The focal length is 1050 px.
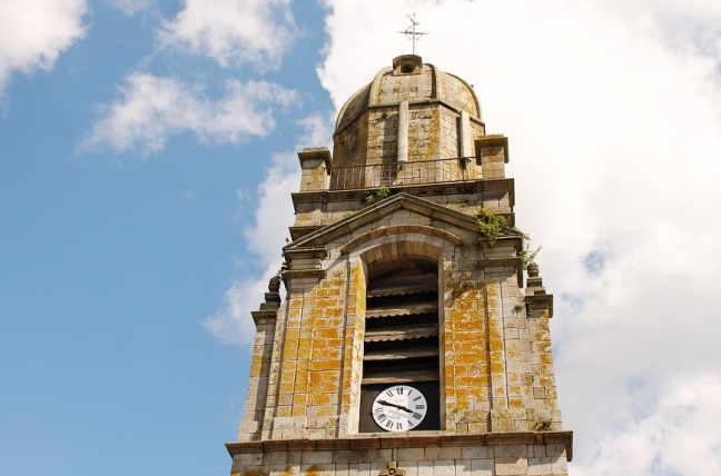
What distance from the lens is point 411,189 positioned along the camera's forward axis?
19.4m

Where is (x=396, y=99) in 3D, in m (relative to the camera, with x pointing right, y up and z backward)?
(0.77, 2.93, -22.30)

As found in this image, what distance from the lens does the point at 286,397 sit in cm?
1577

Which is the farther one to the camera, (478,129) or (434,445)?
(478,129)

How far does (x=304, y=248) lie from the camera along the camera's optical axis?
18.1 meters

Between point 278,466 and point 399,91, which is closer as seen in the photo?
point 278,466

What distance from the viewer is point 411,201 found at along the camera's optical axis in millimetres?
18568

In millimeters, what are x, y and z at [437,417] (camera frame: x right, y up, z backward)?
(1138, -2644, -15479)

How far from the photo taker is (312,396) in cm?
1575

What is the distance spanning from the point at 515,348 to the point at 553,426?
1518mm

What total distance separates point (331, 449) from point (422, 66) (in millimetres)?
11202

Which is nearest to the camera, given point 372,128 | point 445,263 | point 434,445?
point 434,445

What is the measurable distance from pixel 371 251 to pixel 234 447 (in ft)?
14.9

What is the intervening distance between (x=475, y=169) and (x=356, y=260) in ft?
13.2

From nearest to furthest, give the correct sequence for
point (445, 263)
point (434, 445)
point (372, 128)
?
point (434, 445) < point (445, 263) < point (372, 128)

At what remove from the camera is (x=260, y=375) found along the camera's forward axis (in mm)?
16510

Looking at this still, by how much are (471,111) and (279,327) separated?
785 centimetres

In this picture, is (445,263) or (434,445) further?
(445,263)

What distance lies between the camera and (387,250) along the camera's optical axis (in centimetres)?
1821

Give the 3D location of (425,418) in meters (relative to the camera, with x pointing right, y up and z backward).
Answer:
(0.96, -2.67, -15.51)

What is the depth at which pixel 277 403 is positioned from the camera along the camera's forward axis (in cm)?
1575

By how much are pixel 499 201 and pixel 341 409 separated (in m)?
5.59

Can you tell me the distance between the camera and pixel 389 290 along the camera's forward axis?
17.8m
